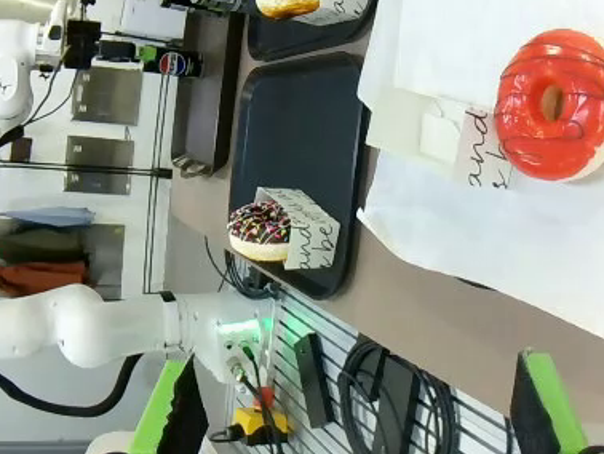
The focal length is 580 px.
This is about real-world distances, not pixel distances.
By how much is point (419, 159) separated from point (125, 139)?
12.328 feet

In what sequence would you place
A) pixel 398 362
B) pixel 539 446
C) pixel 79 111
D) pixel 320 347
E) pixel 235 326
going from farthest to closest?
1. pixel 79 111
2. pixel 235 326
3. pixel 320 347
4. pixel 398 362
5. pixel 539 446

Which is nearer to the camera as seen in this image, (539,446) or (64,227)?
(539,446)

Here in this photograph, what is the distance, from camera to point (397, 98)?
456 millimetres

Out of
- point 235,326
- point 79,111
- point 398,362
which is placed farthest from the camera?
point 79,111

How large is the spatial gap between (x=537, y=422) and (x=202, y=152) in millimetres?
961

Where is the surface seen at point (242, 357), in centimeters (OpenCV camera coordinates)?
(-11.6, 24.9, 108.6)

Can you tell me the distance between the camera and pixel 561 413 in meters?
0.103

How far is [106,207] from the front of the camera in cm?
395.7

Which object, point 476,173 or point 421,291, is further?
point 421,291

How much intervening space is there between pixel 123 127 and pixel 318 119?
3.520 metres

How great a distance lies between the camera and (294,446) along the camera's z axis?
3.267 feet

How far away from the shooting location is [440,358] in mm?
463

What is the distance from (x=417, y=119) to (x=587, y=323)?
0.213 metres

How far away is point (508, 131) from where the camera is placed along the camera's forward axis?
0.341 m

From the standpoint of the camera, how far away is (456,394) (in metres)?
0.644

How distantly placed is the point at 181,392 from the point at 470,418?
0.570m

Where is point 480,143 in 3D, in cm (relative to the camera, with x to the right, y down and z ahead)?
(11.7, -5.5, 36.6)

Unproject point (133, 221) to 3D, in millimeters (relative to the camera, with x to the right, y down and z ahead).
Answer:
(-1220, -34, 4072)

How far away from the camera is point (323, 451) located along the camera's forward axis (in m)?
0.911

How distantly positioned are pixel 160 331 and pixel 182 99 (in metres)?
0.465

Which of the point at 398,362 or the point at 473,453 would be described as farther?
the point at 398,362

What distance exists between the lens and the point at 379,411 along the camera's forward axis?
2.475 feet
